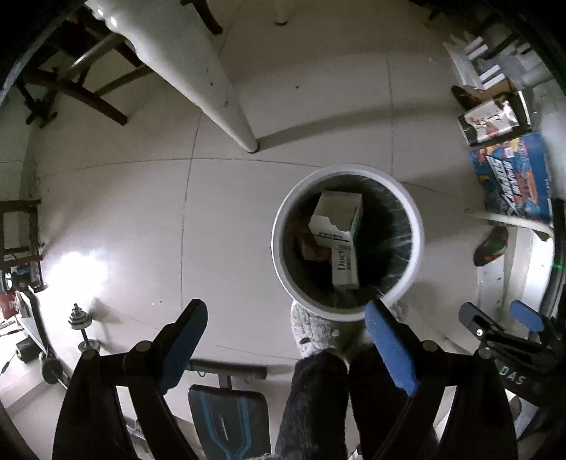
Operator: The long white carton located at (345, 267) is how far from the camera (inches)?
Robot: 15.7 in.
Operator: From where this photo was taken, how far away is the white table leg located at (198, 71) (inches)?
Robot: 7.2 in.
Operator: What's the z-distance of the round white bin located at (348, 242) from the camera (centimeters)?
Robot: 38.2 cm.
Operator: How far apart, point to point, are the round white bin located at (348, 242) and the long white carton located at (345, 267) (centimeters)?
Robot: 5.0 cm.
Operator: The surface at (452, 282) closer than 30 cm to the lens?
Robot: No.
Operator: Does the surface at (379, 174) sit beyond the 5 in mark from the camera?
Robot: Yes.
